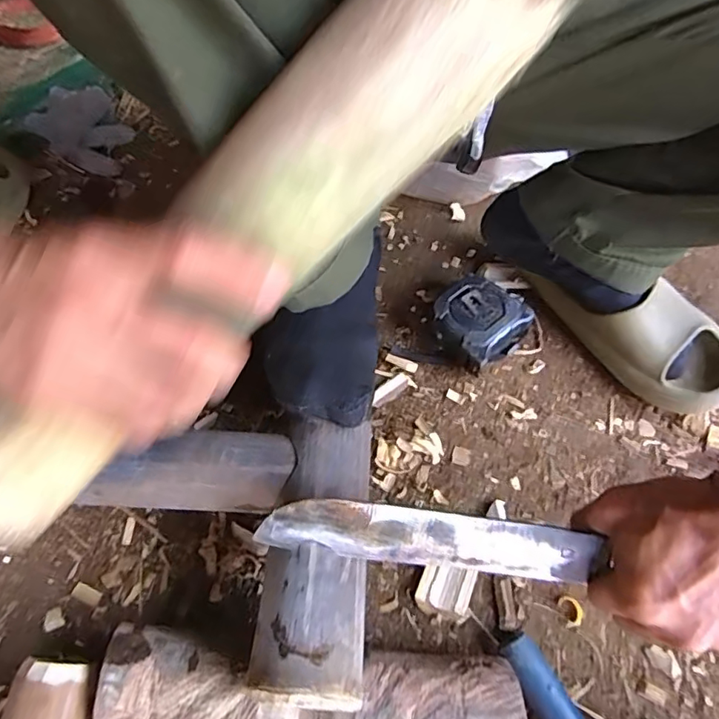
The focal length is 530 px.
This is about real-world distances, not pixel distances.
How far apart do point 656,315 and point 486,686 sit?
13.17 inches

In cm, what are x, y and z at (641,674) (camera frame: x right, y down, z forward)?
(20.4, 22.9, 41.6)

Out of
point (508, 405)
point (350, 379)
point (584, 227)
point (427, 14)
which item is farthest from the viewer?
point (508, 405)

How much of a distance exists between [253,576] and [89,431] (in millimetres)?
231

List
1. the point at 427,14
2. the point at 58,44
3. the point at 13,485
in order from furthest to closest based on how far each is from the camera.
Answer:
the point at 58,44, the point at 13,485, the point at 427,14

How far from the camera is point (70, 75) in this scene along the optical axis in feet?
2.32

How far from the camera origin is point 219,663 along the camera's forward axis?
0.35 meters

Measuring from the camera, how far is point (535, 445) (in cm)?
49.0

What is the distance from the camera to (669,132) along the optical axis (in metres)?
0.36

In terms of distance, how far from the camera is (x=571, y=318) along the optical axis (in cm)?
53.1

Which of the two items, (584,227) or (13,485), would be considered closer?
(13,485)

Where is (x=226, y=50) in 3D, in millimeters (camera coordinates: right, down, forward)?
(-57, -132, 213)

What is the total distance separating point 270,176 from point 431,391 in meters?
0.34

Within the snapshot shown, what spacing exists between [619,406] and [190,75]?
18.14 inches

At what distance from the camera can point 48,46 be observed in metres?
0.78

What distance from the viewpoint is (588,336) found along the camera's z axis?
52.4 cm

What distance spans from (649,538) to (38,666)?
15.02 inches

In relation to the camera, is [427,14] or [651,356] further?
[651,356]

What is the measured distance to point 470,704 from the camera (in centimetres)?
35.7

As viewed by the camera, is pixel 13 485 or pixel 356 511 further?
pixel 356 511

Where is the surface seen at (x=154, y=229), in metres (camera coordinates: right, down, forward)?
(-0.082, -0.052, 0.202)

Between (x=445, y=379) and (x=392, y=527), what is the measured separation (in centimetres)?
21.0

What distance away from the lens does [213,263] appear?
0.20 metres
